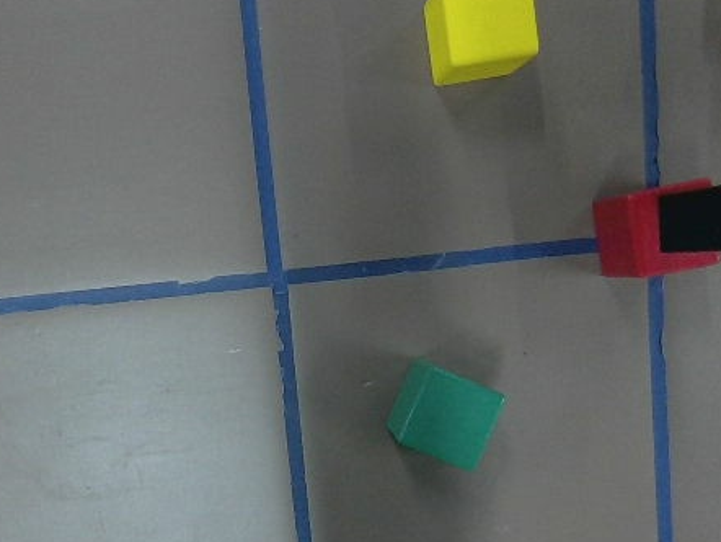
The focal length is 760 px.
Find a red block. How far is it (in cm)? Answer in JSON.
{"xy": [627, 219], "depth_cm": 43.7}
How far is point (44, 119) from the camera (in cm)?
46.8
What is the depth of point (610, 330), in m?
0.488
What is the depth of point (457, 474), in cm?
49.9
